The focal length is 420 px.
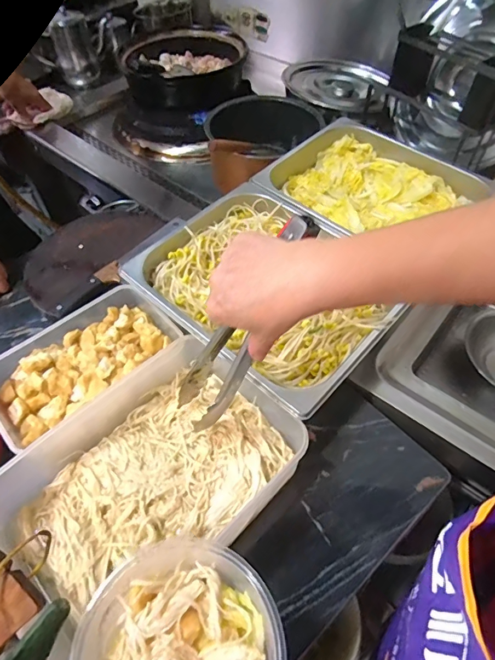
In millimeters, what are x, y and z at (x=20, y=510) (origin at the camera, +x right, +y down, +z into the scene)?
(-263, 210, 490)

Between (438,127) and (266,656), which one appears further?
(438,127)

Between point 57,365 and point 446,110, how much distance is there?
0.847 m

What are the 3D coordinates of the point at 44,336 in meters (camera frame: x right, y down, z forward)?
(-0.290, 0.010, 0.604)

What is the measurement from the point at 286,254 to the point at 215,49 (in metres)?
1.126

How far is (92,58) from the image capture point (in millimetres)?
1241

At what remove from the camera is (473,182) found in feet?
2.266

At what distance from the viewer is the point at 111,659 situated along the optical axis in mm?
307

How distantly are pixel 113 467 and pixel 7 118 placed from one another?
99.7cm

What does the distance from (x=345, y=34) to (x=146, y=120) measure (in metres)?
0.647

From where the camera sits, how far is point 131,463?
504 millimetres

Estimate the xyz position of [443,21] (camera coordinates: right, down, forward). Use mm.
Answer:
(335, -528, 724)

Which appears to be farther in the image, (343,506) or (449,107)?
(449,107)

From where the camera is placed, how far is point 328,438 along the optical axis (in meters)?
0.552

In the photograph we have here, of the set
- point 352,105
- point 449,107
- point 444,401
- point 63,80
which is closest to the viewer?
point 444,401

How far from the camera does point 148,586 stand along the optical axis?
1.064 ft

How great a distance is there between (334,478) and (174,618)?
272mm

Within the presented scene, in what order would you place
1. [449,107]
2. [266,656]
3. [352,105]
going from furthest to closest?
[352,105] → [449,107] → [266,656]

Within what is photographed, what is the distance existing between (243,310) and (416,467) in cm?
35.5

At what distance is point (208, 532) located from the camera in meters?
0.468

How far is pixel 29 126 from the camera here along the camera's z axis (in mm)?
1050

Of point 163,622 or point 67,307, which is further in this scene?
point 67,307

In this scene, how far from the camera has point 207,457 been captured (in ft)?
1.635
